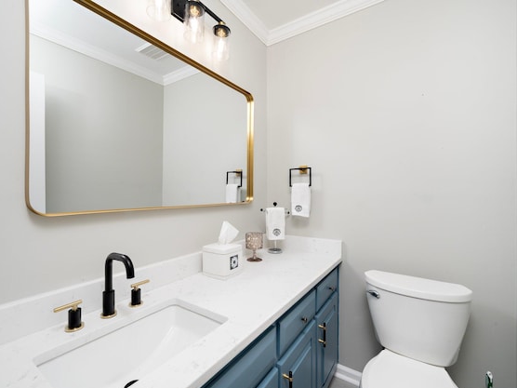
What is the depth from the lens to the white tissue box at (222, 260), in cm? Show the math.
Edge pixels: (201, 260), (242, 260)
Physical size across the line of sight ≈ 20.4 cm
Apparent size = 242 - 201 = 41 px
Focal length ≈ 230 px
Depth = focal length × physical size / apparent size = 230 × 20.4 / 41 = 114.4 cm
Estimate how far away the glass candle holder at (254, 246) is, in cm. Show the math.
Edge pixels: (254, 231), (254, 261)
Physical size across the line of sight ≈ 18.8 cm
Apparent size = 261 - 231 = 30 px
Depth = focal length × physical size / apparent size = 230 × 18.8 / 30 = 144.1 cm
